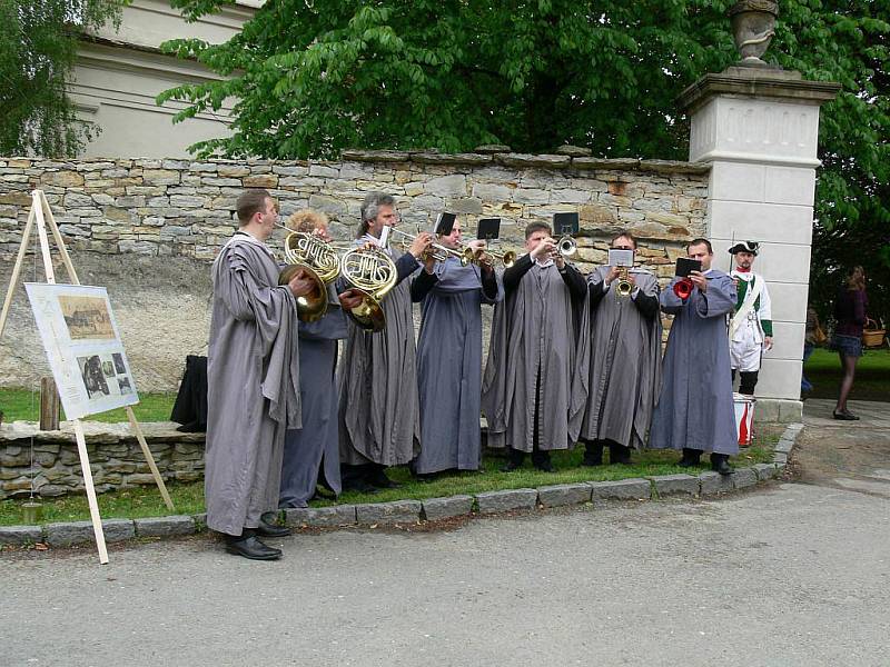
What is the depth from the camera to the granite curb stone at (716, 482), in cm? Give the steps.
Opposite edges: (699, 483), (734, 483)
True size across the view ≈ 26.4 cm
Size in the image = 734 - 699 = 35 px
Focal length ≈ 910 px
Depth = focal length * true size / size in the image = 910 * 26.4 / 35 = 686.4 cm
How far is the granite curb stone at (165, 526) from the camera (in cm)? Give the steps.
Opposite edges: (135, 530), (196, 524)
True size across the view ≈ 35.8 cm
Size in the image = sqrt((196 - 135)^2 + (530 - 524)^2) = 61 px
Depth = focal length * true size / size in the image = 910 * 35.8 / 61 = 534.1 cm
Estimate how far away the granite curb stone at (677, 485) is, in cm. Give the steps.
Opposite edges: (652, 486), (699, 484)
True size across the view ≈ 34.8 cm
Size in the image = sqrt((699 - 652)^2 + (486 - 484)^2) = 47 px
Depth = focal length * true size / size in the image = 910 * 34.8 / 47 = 673.8 cm
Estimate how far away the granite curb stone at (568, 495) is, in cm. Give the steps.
Opposite edges: (538, 498), (591, 492)
True size across the view ≈ 37.4 cm
Size in the image = sqrt((591 - 538)^2 + (498 - 492)^2) = 53 px
Depth = focal length * true size / size in the image = 910 * 37.4 / 53 = 642.2 cm
